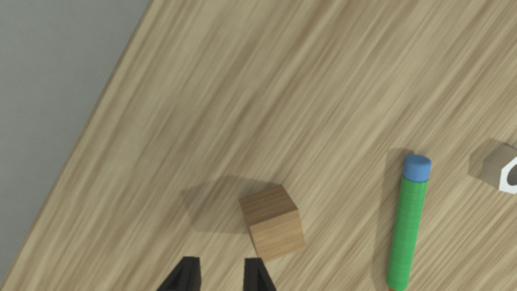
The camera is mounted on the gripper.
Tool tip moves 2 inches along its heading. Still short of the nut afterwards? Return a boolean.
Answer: true
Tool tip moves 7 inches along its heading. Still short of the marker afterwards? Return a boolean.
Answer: false
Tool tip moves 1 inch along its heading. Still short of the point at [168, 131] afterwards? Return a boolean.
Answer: true
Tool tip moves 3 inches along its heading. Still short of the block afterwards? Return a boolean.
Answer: false
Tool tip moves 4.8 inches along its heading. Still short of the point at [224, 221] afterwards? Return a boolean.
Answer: false
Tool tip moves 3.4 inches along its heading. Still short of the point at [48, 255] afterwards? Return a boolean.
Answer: false
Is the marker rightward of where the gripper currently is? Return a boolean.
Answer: true
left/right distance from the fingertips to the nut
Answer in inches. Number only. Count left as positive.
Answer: -7.7
